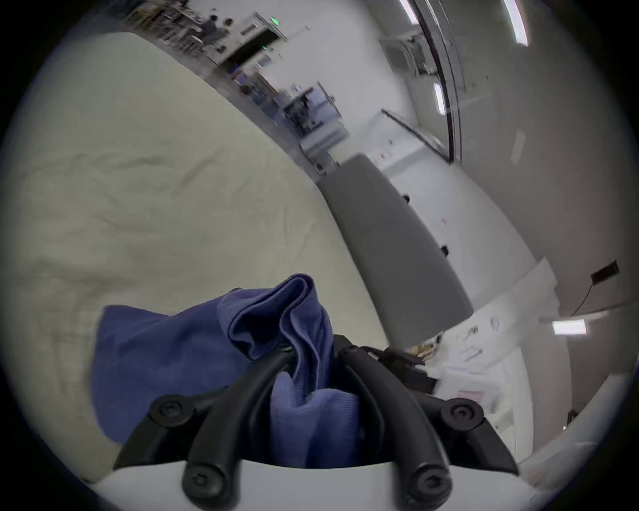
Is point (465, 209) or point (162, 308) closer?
point (162, 308)

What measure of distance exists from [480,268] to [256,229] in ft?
25.050

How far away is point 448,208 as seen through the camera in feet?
20.633

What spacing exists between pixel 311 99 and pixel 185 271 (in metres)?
8.308

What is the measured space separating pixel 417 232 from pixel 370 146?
8.639 m

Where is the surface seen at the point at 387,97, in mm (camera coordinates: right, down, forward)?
(2820, -6613, 5702)

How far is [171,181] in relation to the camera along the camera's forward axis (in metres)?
0.277

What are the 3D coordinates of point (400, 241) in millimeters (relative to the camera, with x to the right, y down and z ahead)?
(476, -89, 1047)

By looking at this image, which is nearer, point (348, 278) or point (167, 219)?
point (167, 219)

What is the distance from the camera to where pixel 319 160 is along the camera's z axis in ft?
22.264

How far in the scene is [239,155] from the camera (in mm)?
588

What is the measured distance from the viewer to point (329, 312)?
0.574m

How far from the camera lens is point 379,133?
284.98 inches

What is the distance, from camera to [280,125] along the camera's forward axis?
548.1cm

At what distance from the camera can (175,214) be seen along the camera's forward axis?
263 mm

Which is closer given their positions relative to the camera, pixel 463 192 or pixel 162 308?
pixel 162 308

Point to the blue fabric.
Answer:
(304, 345)

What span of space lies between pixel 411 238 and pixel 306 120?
26.353ft
